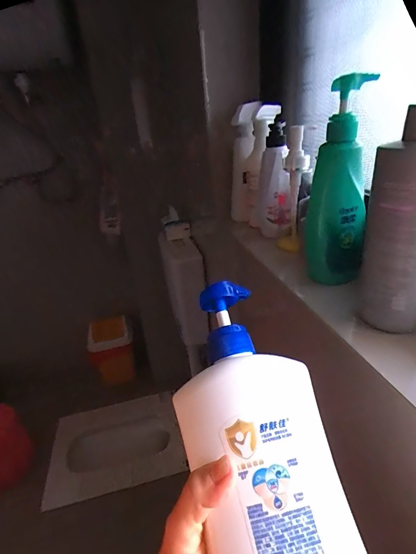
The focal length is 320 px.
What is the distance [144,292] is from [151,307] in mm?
84

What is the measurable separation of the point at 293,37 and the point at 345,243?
51.0 cm

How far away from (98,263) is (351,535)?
1527 mm

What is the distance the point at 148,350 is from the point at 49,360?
533 mm

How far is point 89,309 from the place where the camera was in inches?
67.70

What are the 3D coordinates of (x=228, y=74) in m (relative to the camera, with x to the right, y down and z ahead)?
(0.050, -0.486, 0.774)

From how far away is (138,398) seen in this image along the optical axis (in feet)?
5.507

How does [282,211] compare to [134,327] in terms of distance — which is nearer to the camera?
[282,211]

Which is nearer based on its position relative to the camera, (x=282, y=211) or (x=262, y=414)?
(x=262, y=414)

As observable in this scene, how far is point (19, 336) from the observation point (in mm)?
1723

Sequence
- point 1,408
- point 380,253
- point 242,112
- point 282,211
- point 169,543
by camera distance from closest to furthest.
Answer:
point 169,543 < point 380,253 < point 282,211 < point 242,112 < point 1,408

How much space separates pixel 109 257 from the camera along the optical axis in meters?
1.547

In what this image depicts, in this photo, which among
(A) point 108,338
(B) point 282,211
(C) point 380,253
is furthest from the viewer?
(A) point 108,338

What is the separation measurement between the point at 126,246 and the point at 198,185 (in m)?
0.495

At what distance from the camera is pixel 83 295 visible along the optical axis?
5.539 feet

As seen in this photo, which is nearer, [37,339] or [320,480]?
[320,480]

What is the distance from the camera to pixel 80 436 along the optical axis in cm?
162.5

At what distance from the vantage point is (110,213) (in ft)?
4.548

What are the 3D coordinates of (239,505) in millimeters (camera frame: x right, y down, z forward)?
(19, 134, 190)

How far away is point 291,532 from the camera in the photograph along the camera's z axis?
18.2cm

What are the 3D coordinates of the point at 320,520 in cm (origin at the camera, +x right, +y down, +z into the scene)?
(6.5, 14.0, 18.5)

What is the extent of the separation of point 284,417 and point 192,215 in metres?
1.132

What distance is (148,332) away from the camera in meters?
1.658
